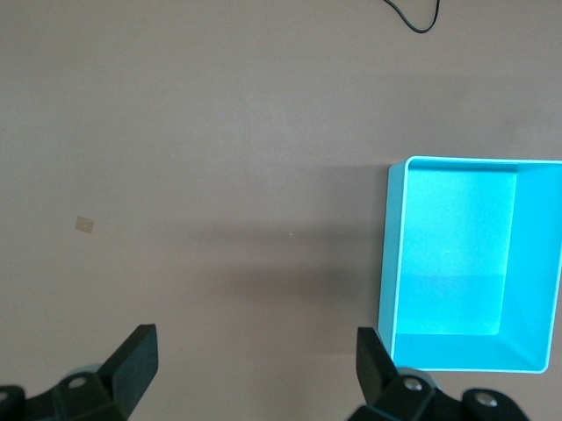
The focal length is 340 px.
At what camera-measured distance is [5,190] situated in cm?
56.9

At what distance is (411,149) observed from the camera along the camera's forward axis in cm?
56.9

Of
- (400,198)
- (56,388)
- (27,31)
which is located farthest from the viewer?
(27,31)

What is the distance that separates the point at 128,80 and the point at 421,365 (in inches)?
25.48

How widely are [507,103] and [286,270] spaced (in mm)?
464

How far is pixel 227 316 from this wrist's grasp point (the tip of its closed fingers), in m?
0.46

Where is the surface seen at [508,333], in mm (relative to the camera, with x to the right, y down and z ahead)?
(388, 210, 578)

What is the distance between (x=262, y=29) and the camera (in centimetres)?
54.4

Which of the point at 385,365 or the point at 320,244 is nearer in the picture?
the point at 385,365

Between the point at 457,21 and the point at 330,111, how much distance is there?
0.25 meters

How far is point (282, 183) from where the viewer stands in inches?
22.54

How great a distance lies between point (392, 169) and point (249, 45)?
1.005 ft

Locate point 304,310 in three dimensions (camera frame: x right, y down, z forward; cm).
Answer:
(3.7, 17.3, 59.8)

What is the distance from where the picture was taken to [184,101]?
1.822 ft

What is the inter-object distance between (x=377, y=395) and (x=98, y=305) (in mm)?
604

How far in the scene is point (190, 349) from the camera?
60.4 centimetres

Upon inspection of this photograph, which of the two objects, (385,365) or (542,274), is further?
(542,274)

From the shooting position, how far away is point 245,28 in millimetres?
543

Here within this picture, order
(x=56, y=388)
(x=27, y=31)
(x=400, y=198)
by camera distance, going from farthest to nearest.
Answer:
(x=27, y=31) → (x=400, y=198) → (x=56, y=388)

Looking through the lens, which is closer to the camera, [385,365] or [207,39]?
[385,365]

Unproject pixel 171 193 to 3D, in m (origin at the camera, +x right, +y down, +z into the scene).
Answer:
(-0.188, -0.031, 0.572)

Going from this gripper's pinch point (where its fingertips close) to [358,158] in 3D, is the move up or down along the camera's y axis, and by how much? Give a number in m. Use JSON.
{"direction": "up", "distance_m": 0.150}

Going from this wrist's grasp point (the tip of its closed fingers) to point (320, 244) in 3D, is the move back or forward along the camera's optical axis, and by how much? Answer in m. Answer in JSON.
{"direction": "forward", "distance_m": 0.421}

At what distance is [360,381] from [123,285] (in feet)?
1.80

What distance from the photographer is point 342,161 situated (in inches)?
22.42

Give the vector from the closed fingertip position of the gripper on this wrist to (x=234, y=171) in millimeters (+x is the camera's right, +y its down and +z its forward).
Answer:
(-71, -127, 406)

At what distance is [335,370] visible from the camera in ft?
2.01
